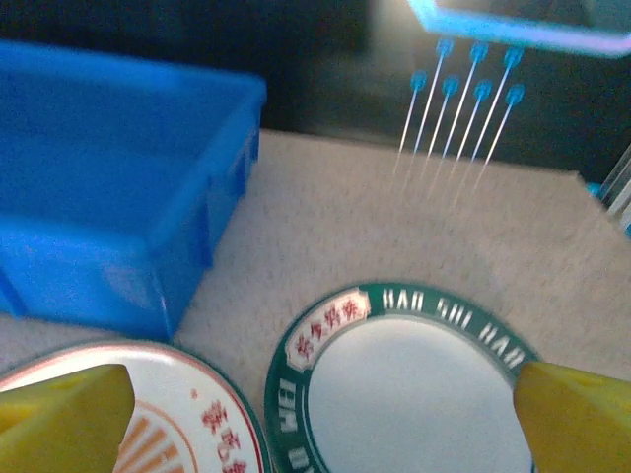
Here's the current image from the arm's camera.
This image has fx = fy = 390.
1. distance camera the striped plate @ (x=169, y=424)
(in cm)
approximately 21.0 centimetres
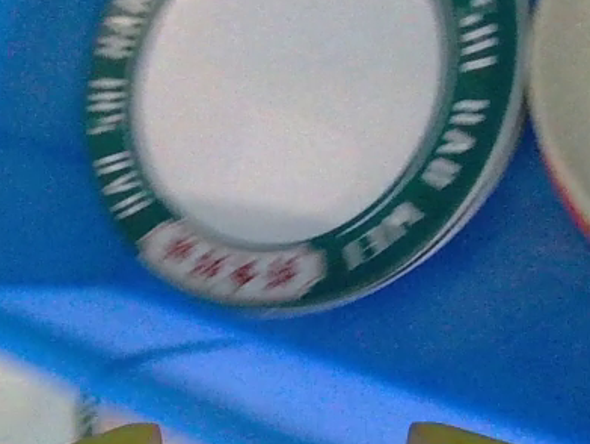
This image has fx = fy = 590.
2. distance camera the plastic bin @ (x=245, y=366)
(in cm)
approximately 21.0 centimetres
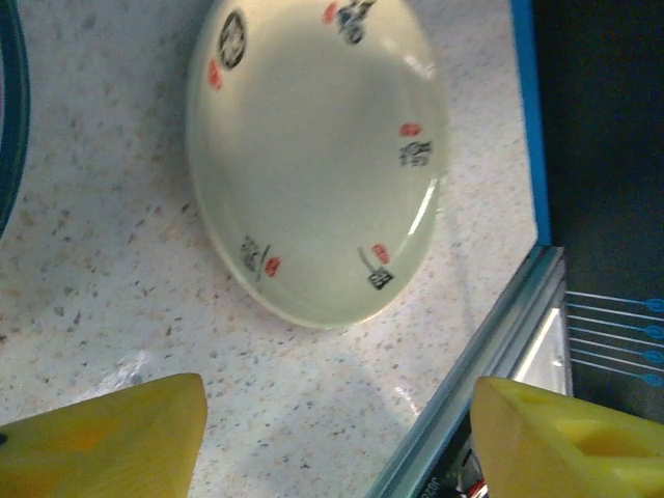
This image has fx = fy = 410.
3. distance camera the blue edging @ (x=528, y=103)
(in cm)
approximately 36.0 centimetres
